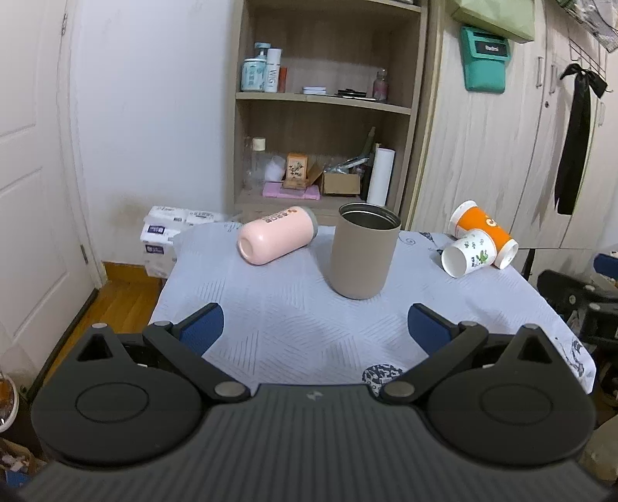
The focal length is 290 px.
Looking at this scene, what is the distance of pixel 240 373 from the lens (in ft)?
0.766

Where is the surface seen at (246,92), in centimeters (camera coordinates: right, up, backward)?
(-16.5, 36.4, -63.6)

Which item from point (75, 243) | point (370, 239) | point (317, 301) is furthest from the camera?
point (75, 243)

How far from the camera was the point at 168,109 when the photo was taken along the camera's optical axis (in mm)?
930

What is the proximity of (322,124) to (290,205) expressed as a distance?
34.0 cm

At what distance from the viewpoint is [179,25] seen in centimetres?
76.8

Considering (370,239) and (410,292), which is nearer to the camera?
(370,239)

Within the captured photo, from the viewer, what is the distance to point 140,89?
87.3cm

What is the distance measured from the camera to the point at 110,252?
1.205 m

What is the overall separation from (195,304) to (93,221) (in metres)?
1.249

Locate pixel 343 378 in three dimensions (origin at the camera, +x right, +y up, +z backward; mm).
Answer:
(28, -128, -241)

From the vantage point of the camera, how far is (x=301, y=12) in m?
0.687

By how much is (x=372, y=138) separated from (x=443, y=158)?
1.076 feet

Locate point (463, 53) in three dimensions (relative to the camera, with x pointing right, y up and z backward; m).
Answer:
(0.372, 0.457, -0.526)

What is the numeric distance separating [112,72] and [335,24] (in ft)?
2.934

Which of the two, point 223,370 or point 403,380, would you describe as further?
point 223,370

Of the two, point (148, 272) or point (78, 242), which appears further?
point (78, 242)

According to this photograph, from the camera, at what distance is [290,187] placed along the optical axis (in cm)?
85.3

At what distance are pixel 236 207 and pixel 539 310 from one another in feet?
2.440

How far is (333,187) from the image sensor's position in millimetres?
868

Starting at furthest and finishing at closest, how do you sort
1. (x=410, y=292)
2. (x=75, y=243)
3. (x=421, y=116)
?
(x=75, y=243), (x=421, y=116), (x=410, y=292)

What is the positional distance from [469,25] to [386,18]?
0.269m

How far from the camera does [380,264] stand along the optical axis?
32.2 cm
